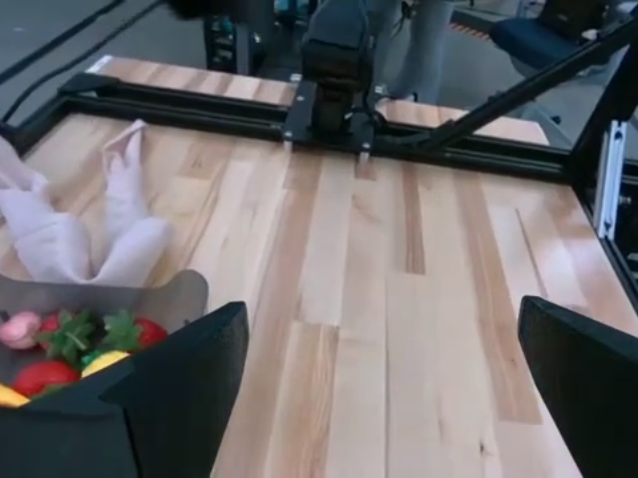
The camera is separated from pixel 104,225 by 45.9 cm.
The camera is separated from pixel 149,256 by 38.8 cm.
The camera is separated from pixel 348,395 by 35.2 cm.
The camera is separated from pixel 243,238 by 47.2 cm.
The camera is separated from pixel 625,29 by 46.4 cm.
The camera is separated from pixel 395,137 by 60.7 cm.
